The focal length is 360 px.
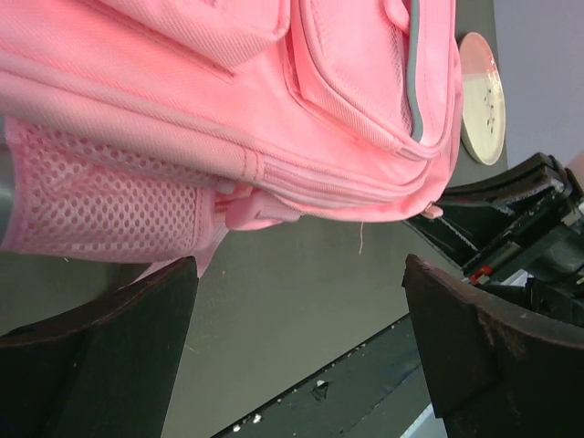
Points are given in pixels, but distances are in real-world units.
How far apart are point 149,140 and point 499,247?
26.1 centimetres

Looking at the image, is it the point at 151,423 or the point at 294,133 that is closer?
the point at 151,423

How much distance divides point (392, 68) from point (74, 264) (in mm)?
189

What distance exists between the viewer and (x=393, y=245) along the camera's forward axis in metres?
0.39

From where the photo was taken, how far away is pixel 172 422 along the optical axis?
0.697ft

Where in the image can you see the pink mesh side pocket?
[100, 210]

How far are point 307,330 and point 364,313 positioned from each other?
3.11 inches

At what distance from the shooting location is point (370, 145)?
0.17m

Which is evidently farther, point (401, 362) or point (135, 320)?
point (401, 362)

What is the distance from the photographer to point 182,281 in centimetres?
13.1

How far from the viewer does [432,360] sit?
115 millimetres

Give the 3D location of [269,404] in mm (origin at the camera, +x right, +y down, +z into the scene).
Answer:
(-20, 137, 263)

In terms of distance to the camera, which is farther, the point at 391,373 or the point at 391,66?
the point at 391,373

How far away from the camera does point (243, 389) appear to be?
24.8cm

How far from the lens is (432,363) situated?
0.381ft

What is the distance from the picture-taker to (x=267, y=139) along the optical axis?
13.4 cm

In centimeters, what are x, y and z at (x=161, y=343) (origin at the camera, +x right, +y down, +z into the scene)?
(-4.3, 3.9, 11.1)

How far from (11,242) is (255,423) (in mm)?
210
